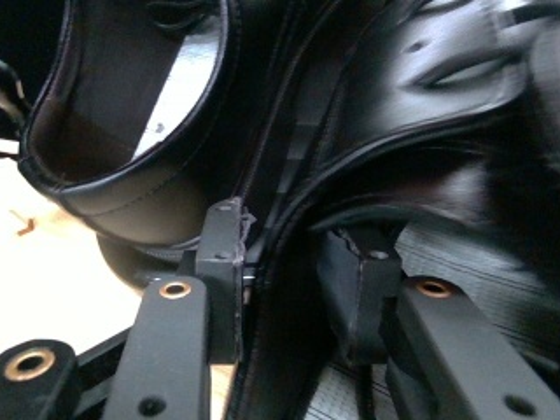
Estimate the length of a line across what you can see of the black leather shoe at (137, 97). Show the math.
Physical size ~ 8.9 cm
Edge pixels: (53, 69), (258, 137)
Size in the image = sqrt((258 - 53)**2 + (137 - 69)**2) = 216 px
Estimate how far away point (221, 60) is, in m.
0.119
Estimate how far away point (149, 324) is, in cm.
6.2
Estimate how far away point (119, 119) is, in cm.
18.7
